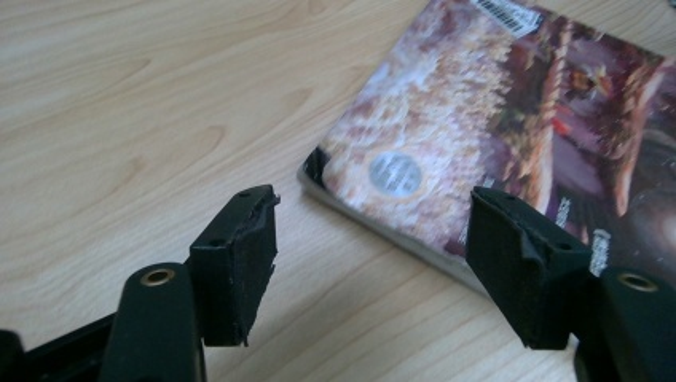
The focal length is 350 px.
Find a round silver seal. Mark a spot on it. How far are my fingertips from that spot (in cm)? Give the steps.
Where the fingertips would meet: pixel (369, 211), depth: about 11.2 cm
Round silver seal: pixel (396, 174), depth: about 15.4 cm
Ahead = object depth - fingertip depth = 15.4 - 11.2 = 4.2 cm
Right of the fingertips: about 1.6 cm
Down from the fingertips: about -1.4 cm
Distance = sqrt(ahead^2 + right^2 + down^2) = sqrt(4.2^2 + 1.6^2 + (-1.4)^2) = 4.7 cm
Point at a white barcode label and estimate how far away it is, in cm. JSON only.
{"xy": [520, 19], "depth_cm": 20.5}
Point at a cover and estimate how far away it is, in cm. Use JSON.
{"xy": [512, 102], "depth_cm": 17.6}
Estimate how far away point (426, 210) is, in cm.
14.8
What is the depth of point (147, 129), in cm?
17.1
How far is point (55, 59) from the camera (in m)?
0.187
